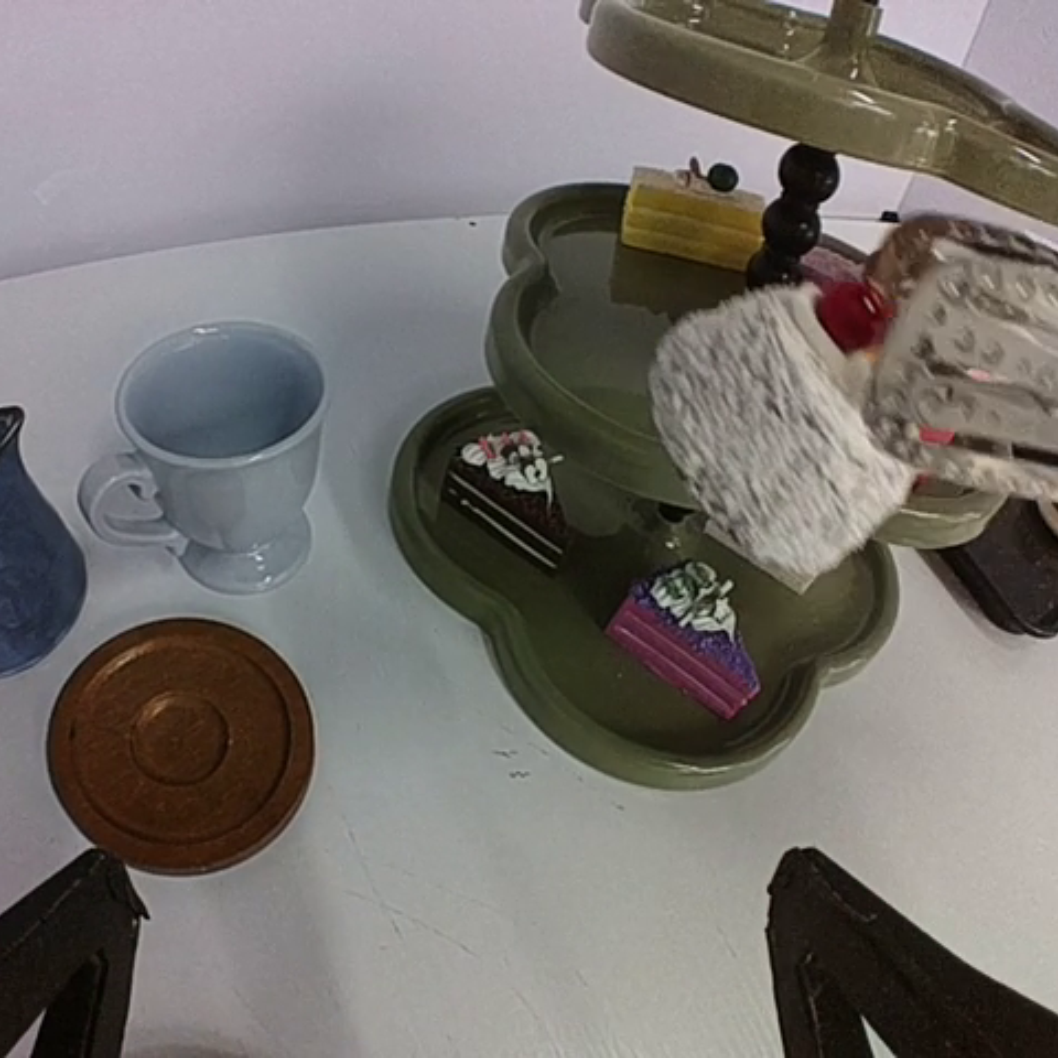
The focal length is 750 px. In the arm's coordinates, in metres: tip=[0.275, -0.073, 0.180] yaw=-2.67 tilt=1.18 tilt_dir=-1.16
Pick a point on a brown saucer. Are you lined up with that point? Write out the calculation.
Brown saucer: pixel (181, 743)
Going straight down, the gripper lands at: (385, 1004)
Offset right in the image ≈ -0.086 m
Offset up in the image ≈ 0.094 m
Image right, in the arm's axes = (cos(yaw), sin(yaw)) = (cos(-2.67), sin(-2.67)) = (-0.891, -0.454)
Image up, in the arm's axes = (-sin(yaw), cos(yaw)) = (0.454, -0.891)
Move = offset right · image right + offset up · image up = -0.086 · (-0.891, -0.454) + 0.094 · (0.454, -0.891) = (0.119, -0.045) m
Target = tip + move = (0.275, -0.073) + (0.119, -0.045) = (0.394, -0.118) m
Distance to move = √(0.119² + (-0.045)²) = 0.127 m
Lined up (within 0.02 m)? 0.127 ≥ 0.02, so no
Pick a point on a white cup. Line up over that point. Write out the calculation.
White cup: pixel (221, 406)
Going straight down, the gripper lands at: (385, 1004)
Offset right in the image ≈ -0.090 m
Offset up in the image ≈ 0.228 m
Image right, in the arm's axes = (cos(yaw), sin(yaw)) = (cos(-2.67), sin(-2.67)) = (-0.891, -0.454)
Image up, in the arm's axes = (-sin(yaw), cos(yaw)) = (0.454, -0.891)
Move = offset right · image right + offset up · image up = -0.090 · (-0.891, -0.454) + 0.228 · (0.454, -0.891) = (0.184, -0.162) m
Target = tip + move = (0.275, -0.073) + (0.184, -0.162) = (0.459, -0.235) m
Distance to move = √(0.184² + (-0.162)²) = 0.245 m
Already lined up (within 0.02 m)? 0.245 ≥ 0.02, so no
